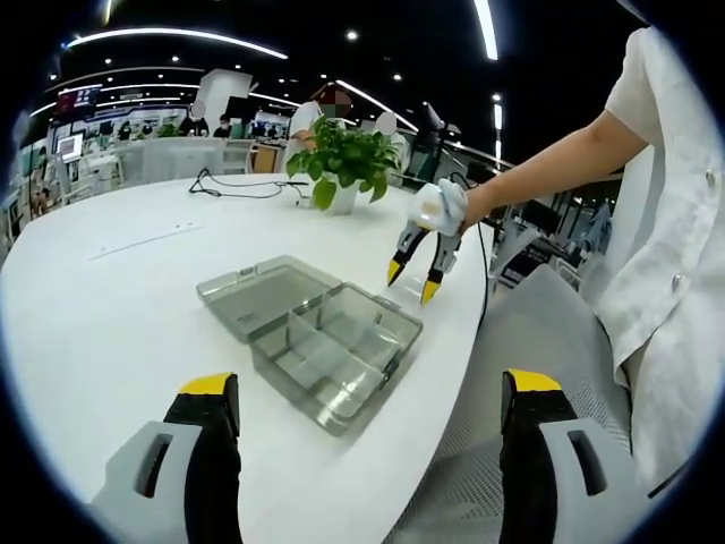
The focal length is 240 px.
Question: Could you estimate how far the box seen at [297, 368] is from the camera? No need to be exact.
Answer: It's 22 cm away.

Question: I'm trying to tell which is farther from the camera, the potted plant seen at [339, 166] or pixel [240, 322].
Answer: I'd go with the potted plant seen at [339, 166].

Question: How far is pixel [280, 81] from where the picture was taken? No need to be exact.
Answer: That's 368 cm.

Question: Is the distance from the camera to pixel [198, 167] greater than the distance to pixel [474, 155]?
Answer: No

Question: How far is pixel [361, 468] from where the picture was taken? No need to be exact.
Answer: The depth is 15 cm.

